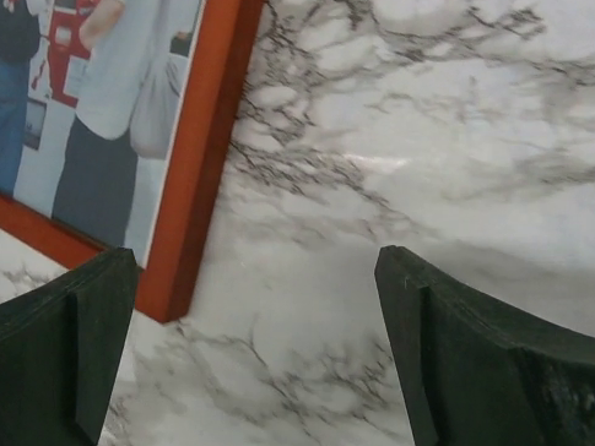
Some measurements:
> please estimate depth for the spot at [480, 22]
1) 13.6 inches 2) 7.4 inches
2)
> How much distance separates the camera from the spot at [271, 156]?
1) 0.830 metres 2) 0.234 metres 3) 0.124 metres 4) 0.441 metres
2)
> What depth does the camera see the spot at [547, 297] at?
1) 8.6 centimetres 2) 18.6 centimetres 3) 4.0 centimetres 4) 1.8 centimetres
2)
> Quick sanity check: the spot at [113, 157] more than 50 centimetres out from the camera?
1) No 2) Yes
1)
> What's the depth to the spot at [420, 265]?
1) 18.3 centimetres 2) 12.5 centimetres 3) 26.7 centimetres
2)
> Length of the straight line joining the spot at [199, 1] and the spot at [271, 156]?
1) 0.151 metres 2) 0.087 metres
2)
